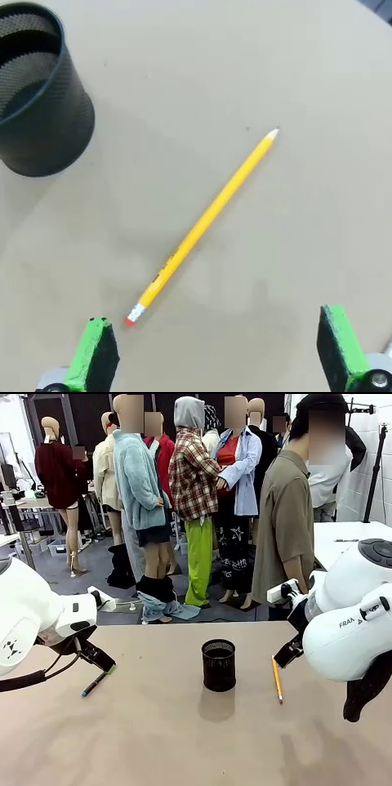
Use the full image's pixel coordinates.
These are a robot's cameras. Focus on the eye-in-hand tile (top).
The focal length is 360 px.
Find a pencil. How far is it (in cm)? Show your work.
Position in the image: (203, 225)
Endpoints: (125, 325), (276, 129)
Span in the image = sqrt((276 - 125)^2 + (325 - 129)^2) = 247 px
Actual span ≈ 18.0 cm
Depth = focal length * actual span / span in the image = 360 * 18.0 / 247 = 26.2 cm
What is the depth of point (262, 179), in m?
0.261
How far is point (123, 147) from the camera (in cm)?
24.9
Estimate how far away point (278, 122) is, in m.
0.267
